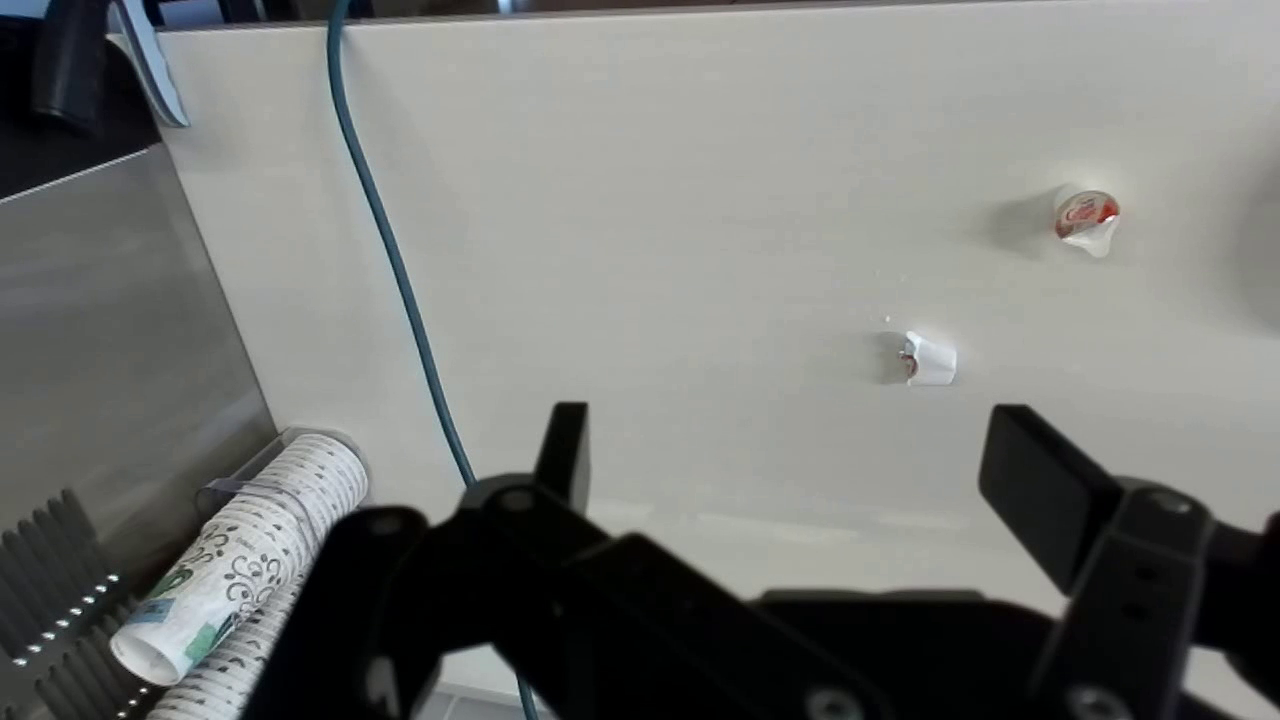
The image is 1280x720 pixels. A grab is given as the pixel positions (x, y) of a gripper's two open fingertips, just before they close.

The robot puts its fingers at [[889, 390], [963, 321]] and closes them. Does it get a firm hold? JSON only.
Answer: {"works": true}

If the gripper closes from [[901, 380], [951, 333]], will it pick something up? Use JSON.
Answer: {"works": true}

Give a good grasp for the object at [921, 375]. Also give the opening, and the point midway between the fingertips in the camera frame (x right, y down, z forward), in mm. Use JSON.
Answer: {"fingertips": [[885, 357], [968, 347]], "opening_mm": 58, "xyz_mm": [208, -8, 542]}

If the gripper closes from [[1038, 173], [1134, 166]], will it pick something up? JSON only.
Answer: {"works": false, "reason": "slips"}

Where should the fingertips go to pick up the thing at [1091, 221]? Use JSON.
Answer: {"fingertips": [[1041, 241], [1131, 190]]}

